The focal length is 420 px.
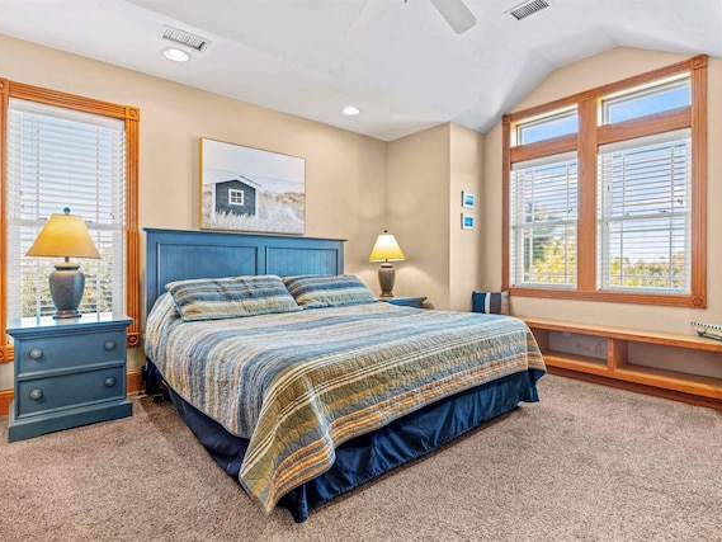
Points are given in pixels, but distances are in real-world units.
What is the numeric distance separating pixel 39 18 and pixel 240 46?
1.19m

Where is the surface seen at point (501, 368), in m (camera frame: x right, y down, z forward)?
(0.88, 0.61, 2.60)

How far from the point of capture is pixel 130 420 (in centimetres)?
265

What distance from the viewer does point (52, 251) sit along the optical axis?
2.53 m

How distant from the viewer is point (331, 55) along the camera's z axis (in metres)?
3.17

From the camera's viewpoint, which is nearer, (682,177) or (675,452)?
(675,452)

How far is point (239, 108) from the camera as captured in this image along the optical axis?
378 centimetres

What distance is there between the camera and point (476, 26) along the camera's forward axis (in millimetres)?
3250

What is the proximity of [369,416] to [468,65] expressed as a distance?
3.18 m

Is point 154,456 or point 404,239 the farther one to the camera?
point 404,239

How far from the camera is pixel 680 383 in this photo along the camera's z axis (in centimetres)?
309

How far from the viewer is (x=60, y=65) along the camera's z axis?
9.58 feet

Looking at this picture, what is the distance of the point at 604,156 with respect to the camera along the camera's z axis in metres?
3.80

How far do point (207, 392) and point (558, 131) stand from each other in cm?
400

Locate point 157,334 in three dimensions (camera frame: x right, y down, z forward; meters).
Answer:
(-1.38, 0.43, 2.81)

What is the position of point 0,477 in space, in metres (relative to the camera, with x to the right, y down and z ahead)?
(-1.70, 0.97, 1.95)

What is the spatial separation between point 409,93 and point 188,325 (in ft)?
9.00

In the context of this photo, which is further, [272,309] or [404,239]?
[404,239]

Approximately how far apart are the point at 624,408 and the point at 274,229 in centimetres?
320

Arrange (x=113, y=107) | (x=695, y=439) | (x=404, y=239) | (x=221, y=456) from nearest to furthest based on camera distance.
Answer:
(x=221, y=456), (x=695, y=439), (x=113, y=107), (x=404, y=239)

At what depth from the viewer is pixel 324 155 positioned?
174 inches

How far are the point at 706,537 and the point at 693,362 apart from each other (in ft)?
7.40

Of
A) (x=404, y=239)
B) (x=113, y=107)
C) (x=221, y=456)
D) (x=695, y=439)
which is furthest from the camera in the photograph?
(x=404, y=239)
